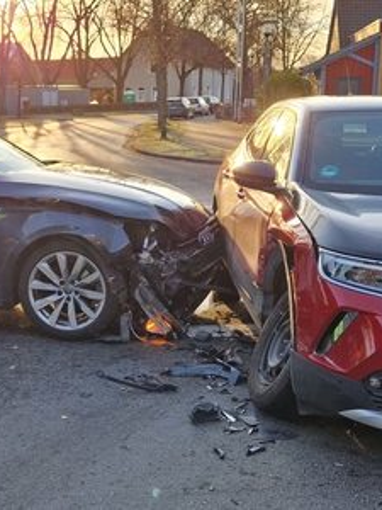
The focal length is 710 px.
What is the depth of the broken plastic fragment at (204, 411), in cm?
368.6
